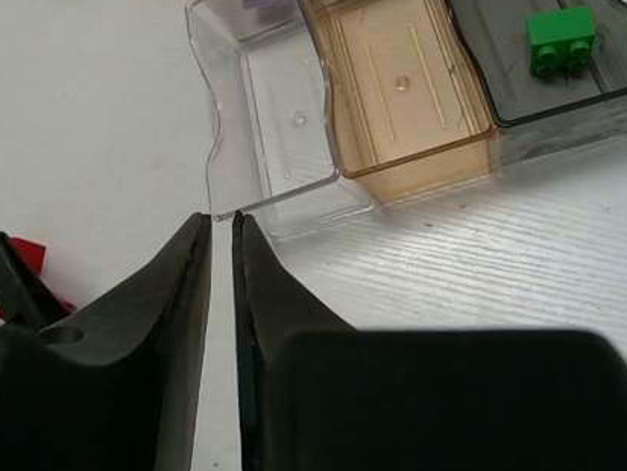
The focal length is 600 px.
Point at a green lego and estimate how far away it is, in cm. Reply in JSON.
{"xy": [559, 35], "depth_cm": 31.9}
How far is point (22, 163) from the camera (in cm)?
51.1
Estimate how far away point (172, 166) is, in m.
0.443
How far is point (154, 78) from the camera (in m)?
0.480
